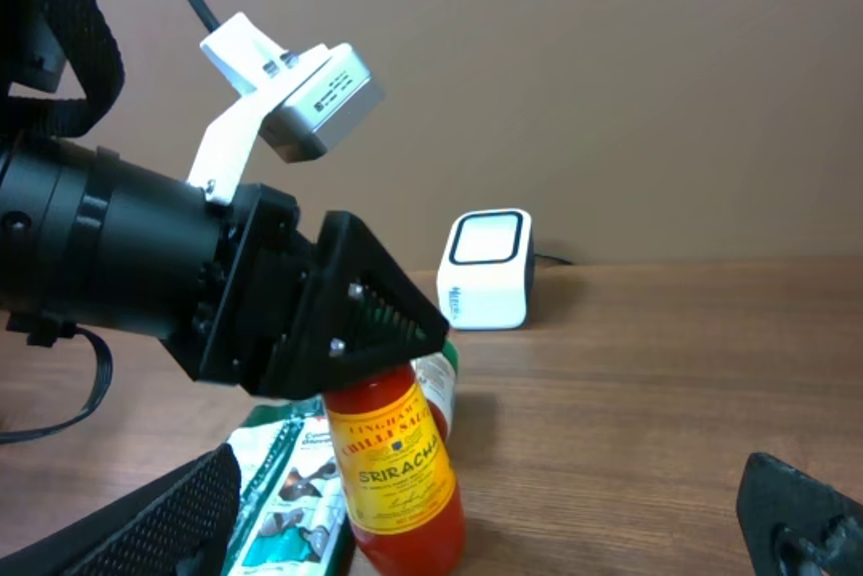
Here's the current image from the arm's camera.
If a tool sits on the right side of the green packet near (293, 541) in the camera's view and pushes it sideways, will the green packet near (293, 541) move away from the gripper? Yes.
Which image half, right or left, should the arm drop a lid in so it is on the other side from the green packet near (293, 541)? Right.
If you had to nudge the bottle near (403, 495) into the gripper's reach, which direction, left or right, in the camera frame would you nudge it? Right.
